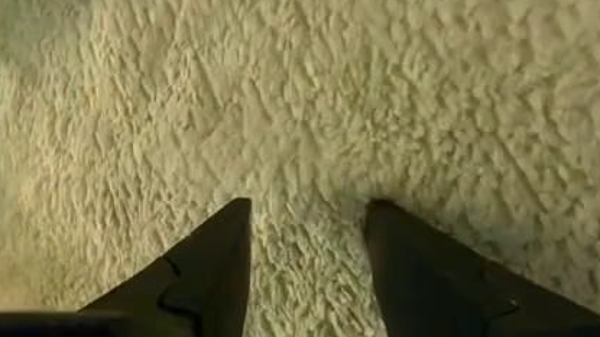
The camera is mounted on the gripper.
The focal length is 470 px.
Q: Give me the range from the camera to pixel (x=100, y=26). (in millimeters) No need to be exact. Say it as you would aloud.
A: One hundred thirty-two millimetres
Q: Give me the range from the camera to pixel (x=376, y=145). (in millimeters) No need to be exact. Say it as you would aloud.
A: One hundred four millimetres
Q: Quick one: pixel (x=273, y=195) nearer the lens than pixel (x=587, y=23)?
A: No
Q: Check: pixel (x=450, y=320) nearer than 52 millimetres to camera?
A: No
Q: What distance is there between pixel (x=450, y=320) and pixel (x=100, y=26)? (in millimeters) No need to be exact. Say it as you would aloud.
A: One hundred twenty millimetres
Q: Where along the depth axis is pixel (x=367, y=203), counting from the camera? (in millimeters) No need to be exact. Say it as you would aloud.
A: One hundred six millimetres
